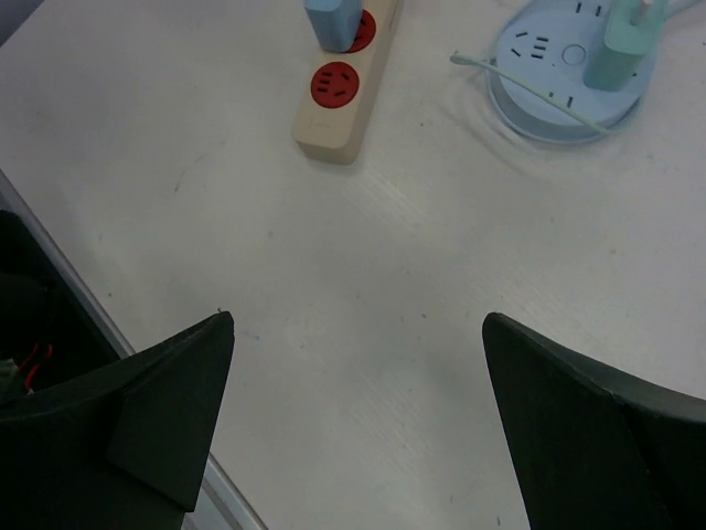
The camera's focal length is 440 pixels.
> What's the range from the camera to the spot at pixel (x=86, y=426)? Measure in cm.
7.0 cm
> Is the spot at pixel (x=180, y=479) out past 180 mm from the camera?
no
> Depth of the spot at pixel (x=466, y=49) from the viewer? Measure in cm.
32.8 cm
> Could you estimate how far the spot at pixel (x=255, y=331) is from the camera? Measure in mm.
328 mm
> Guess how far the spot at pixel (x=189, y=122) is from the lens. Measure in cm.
36.6 cm
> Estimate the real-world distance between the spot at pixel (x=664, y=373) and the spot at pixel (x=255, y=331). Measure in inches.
11.0 in
